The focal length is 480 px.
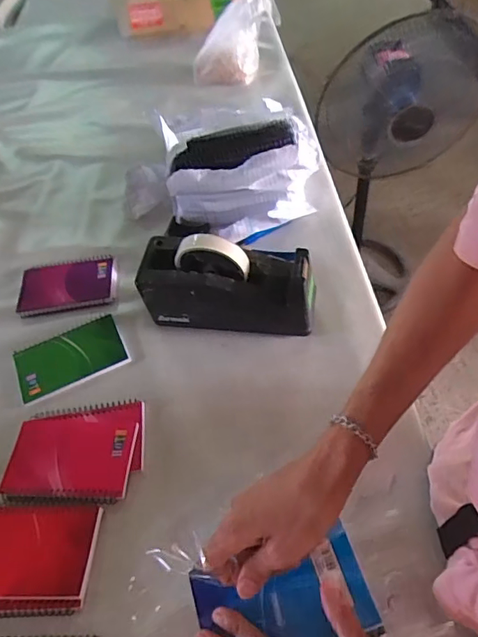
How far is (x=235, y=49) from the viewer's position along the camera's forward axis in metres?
0.90

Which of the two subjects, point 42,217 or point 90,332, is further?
point 42,217

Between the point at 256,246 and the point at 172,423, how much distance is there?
27.8 cm

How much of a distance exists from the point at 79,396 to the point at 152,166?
0.38 m

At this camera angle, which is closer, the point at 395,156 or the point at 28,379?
the point at 28,379

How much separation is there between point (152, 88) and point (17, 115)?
0.27 metres

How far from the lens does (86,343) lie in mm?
594

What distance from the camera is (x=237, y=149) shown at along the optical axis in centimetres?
65.6

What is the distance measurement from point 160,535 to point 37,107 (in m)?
0.87

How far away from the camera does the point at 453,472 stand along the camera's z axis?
37.9cm

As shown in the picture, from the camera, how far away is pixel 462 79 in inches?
39.83

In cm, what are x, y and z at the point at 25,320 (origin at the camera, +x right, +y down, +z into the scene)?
(-27.9, 0.3, 64.0)

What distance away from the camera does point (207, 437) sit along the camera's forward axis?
513 millimetres

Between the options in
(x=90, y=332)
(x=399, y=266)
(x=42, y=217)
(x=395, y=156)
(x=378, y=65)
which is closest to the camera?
(x=90, y=332)

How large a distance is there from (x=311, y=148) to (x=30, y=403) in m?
0.55

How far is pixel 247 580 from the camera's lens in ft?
1.14

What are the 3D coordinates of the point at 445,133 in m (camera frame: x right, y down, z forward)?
(0.479, -0.428, 1.103)

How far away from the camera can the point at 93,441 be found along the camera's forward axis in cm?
50.9

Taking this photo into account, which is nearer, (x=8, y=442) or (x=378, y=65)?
(x=8, y=442)

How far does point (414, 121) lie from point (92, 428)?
0.92 meters

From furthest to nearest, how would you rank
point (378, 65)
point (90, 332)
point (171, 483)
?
1. point (378, 65)
2. point (90, 332)
3. point (171, 483)

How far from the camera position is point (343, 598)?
0.35m

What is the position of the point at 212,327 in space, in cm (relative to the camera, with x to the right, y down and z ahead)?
(-3.3, 1.2, 59.2)
